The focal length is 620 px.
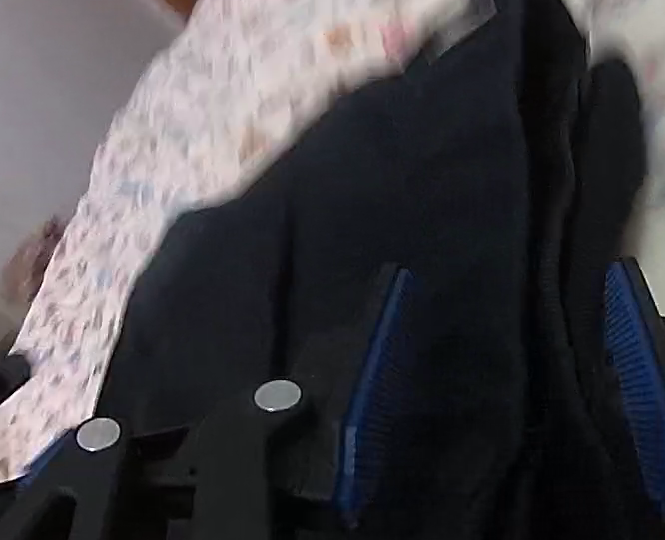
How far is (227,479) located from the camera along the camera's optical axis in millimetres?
73

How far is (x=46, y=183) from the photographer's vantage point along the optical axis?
267.6 centimetres

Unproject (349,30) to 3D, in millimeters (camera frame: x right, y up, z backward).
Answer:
(9, 175, -431)

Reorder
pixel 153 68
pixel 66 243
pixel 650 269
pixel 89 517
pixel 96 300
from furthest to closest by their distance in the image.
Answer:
pixel 153 68
pixel 66 243
pixel 96 300
pixel 650 269
pixel 89 517

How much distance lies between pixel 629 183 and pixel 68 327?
0.767 meters

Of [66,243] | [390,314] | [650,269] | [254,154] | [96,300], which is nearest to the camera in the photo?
[390,314]

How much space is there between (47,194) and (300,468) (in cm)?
293.1

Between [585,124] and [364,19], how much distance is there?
29.3cm

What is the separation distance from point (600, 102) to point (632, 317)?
0.095m

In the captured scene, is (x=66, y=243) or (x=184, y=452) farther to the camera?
(x=66, y=243)

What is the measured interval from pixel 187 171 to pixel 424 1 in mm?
369

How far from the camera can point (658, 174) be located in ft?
0.502

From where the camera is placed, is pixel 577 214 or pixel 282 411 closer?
pixel 282 411

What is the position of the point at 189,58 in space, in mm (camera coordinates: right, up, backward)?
(-267, 353, -1026)

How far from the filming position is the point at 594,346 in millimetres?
134

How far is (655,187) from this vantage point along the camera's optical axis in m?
0.152

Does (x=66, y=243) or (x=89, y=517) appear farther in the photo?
(x=66, y=243)

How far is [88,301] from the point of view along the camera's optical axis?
0.747 metres

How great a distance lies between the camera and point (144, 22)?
3.304 m

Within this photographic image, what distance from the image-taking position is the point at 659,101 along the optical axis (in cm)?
16.4

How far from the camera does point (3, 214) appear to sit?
249.3 centimetres

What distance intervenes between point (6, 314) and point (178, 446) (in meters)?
2.542

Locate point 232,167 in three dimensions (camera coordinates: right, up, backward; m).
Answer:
(-0.087, 0.083, -0.515)
